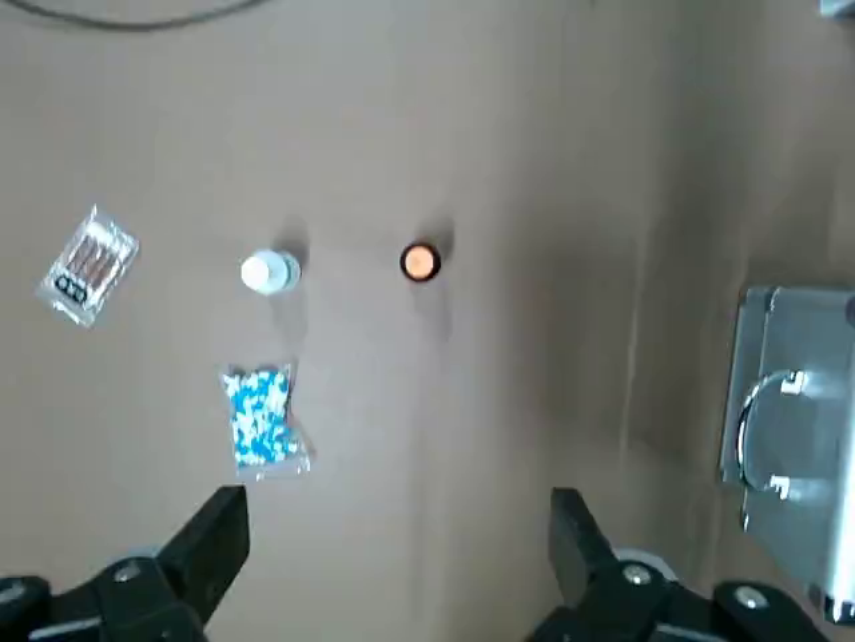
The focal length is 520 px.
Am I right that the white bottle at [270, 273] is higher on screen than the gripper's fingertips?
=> Yes.
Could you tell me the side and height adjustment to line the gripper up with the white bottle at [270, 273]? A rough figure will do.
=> Left 0.16 m, then up 0.06 m.
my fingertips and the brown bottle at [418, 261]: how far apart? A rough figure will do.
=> Approximately 0.39 m.
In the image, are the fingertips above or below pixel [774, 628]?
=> Above.
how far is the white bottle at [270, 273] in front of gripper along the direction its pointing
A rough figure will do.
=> Approximately 0.39 m.
